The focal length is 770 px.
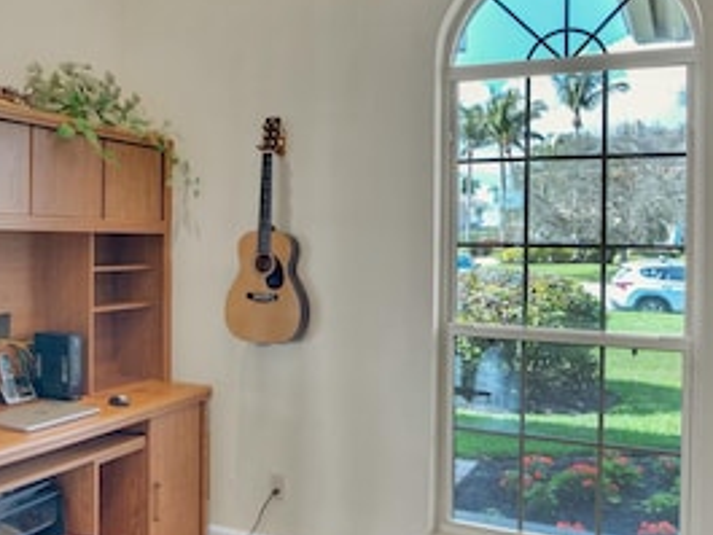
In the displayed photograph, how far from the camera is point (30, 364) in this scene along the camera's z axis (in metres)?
2.82

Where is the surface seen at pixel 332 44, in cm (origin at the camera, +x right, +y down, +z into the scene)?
(-11, -90, 308)

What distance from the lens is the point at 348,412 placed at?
3.11m

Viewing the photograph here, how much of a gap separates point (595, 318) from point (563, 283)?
160mm

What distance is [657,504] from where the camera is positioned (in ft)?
9.28

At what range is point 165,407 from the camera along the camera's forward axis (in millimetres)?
2907

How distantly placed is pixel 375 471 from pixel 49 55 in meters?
2.17

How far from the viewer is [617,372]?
2852mm

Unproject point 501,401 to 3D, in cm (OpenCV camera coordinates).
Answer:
(52, 49, 299)

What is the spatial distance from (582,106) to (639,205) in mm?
402

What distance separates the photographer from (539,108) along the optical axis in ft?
9.60

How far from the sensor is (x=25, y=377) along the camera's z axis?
280 centimetres

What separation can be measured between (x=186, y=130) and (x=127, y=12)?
2.22ft

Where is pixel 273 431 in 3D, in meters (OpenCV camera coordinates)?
(-0.36, 0.68, 3.23)

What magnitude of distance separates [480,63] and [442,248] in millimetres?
714

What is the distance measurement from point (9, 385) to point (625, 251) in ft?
7.33

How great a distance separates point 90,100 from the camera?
2.88 m

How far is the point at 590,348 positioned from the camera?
2879mm

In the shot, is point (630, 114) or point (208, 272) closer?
point (630, 114)
